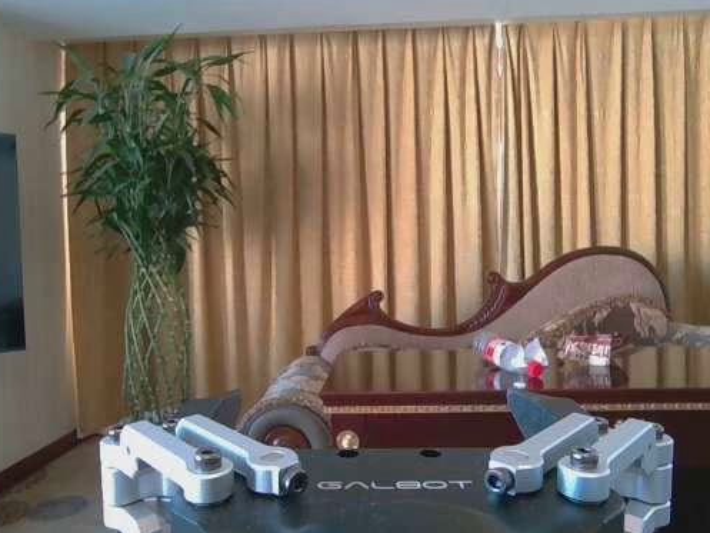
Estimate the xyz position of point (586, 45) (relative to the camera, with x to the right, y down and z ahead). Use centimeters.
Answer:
(130.5, -124.9, 317.9)

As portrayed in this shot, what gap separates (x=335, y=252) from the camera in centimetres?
323.0

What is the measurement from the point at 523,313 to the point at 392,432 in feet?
5.517

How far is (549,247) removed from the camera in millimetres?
3196

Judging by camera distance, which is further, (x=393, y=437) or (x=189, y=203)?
(x=189, y=203)

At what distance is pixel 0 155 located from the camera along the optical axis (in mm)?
2370

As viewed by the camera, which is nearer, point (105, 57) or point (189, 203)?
point (189, 203)

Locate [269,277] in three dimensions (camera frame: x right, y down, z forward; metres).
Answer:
(-0.496, 0.067, 3.251)

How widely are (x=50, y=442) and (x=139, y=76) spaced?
6.591ft

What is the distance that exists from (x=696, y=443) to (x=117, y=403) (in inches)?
120.63

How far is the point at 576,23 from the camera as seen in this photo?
317.9 centimetres

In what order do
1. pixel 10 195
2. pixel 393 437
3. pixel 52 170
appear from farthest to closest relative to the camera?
pixel 52 170, pixel 10 195, pixel 393 437

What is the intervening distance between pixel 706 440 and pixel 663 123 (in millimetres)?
2621

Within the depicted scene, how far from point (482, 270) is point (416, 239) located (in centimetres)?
40.5

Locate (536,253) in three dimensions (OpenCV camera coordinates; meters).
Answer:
(1.033, -0.073, 3.217)

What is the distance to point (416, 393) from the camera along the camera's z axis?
1085mm

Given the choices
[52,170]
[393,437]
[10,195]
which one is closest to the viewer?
[393,437]

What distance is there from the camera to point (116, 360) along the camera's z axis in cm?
324.8

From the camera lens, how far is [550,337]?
7.797ft

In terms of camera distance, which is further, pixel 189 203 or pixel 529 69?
pixel 529 69

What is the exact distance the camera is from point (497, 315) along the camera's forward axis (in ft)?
8.746

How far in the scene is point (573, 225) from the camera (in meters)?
3.197

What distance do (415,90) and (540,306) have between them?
1417 millimetres
